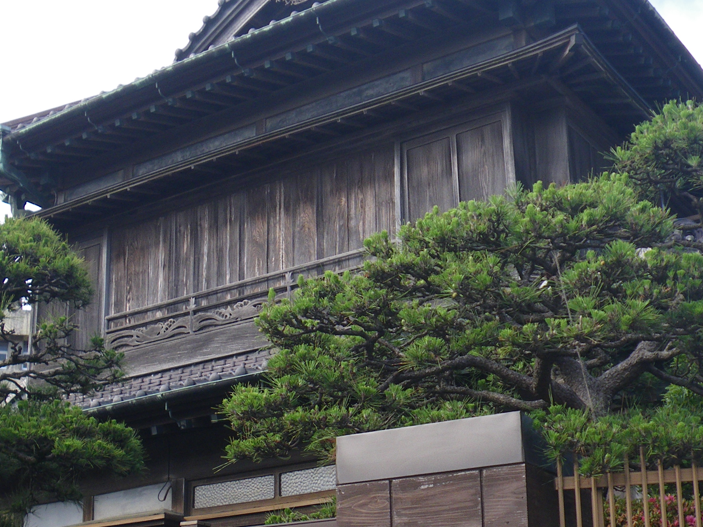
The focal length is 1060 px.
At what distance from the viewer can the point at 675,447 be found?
549 centimetres

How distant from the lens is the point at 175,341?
12169 millimetres

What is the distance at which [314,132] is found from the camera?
11.8 metres

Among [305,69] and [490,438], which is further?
[305,69]

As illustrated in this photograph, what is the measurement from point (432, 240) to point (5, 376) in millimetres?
5707

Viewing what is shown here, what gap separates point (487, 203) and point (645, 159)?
77.3 inches

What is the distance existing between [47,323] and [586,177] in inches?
222

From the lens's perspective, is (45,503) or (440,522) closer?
(440,522)

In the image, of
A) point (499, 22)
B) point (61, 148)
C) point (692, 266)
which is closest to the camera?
point (692, 266)

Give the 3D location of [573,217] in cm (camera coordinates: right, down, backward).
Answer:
(146, -30, -701)

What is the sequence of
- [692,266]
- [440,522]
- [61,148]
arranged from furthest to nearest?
[61,148] → [692,266] → [440,522]

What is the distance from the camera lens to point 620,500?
4.84 m

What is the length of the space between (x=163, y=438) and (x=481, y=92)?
16.5ft

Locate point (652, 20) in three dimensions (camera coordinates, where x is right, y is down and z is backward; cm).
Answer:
(302, -243, -1087)

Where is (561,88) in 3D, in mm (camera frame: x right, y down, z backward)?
(2089, -1723, -10692)

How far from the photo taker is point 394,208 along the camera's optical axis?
37.0ft

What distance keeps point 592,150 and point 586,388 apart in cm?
456

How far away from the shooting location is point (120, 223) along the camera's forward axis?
1366cm

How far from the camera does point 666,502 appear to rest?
4.75 metres

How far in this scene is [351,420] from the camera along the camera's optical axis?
705 cm

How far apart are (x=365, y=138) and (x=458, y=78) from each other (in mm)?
1478

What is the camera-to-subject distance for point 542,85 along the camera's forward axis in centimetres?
1055
